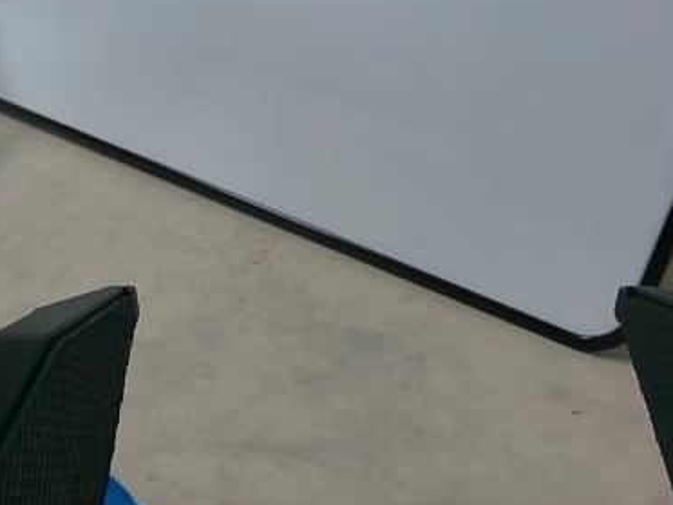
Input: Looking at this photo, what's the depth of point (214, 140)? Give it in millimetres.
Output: I'd say 227 mm.
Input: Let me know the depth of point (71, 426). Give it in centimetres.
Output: About 7.6 cm.
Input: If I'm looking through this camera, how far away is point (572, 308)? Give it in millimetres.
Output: The camera is 188 mm from point (572, 308).
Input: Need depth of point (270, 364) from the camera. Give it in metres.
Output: It's 0.190 m away.
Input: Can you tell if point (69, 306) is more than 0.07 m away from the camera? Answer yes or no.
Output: yes
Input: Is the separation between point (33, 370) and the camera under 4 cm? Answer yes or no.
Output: no
